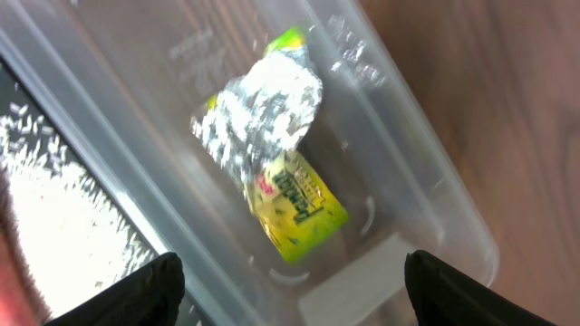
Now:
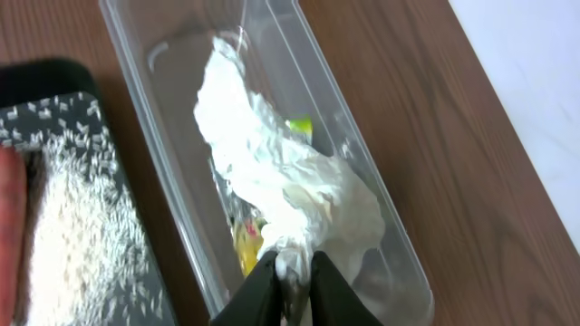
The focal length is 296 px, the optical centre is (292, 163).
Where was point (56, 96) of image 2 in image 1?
out of view
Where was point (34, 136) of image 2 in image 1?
out of view
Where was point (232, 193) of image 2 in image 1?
[228, 147]
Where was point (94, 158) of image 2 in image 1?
[51, 141]
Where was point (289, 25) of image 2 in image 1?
out of view
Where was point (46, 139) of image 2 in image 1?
out of view
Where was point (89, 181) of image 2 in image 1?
[57, 170]
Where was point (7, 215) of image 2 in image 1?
out of view
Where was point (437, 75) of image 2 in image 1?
out of view
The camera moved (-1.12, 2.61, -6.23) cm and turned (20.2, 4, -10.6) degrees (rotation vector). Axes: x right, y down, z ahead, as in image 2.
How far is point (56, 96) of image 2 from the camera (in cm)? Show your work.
In image 1: out of view, so can't triangulate
Depth by eye ≈ 25.4 cm
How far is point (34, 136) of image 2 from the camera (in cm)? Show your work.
In image 1: out of view, so can't triangulate
Depth by eye ≈ 24.2 cm
